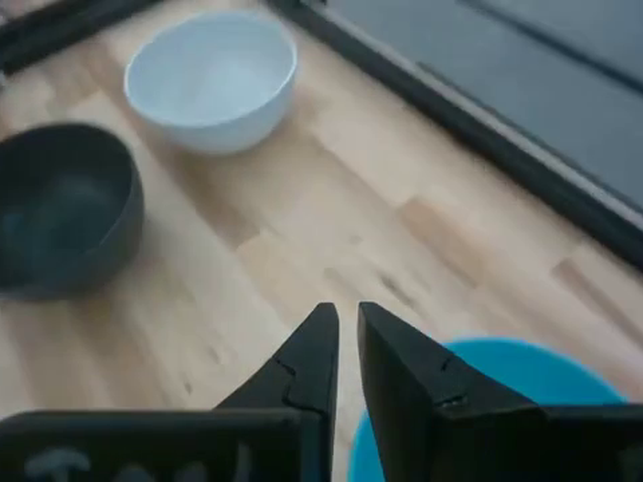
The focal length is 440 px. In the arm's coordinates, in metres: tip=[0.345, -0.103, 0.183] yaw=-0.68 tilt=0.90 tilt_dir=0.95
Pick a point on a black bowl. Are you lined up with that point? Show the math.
Black bowl: pixel (32, 234)
Spot straight below the gripper: (343, 431)
Gap right in the image ≈ -0.252 m
Gap up in the image ≈ 0.149 m
Image right, in the arm's axes = (cos(yaw), sin(yaw)) = (cos(-0.68), sin(-0.68)) = (0.778, -0.629)
Image up, in the arm's axes = (-sin(yaw), cos(yaw)) = (0.629, 0.778)
Move = gap right × image right + gap up × image up = -0.252 × (0.778, -0.629) + 0.149 × (0.629, 0.778) = (-0.102, 0.274) m
Target = tip + move = (0.345, -0.103) + (-0.102, 0.274) = (0.243, 0.171) m
Length of the move = √((-0.102)² + 0.274²) = 0.292 m
Lined up (within 0.02 m)? 0.292 ≥ 0.02, so no
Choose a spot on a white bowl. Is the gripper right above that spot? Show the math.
White bowl: pixel (209, 75)
Spot straight below the gripper: (343, 431)
Gap right in the image ≈ -0.123 m
Gap up in the image ≈ 0.333 m
Image right, in the arm's axes = (cos(yaw), sin(yaw)) = (cos(-0.68), sin(-0.68)) = (0.778, -0.629)
Image up, in the arm's axes = (-sin(yaw), cos(yaw)) = (0.629, 0.778)
Move = gap right × image right + gap up × image up = -0.123 × (0.778, -0.629) + 0.333 × (0.629, 0.778) = (0.114, 0.336) m
Target = tip + move = (0.345, -0.103) + (0.114, 0.336) = (0.459, 0.233) m
Length of the move = √(0.114² + 0.336²) = 0.355 m
Lined up (within 0.02 m)? 0.355 ≥ 0.02, so no
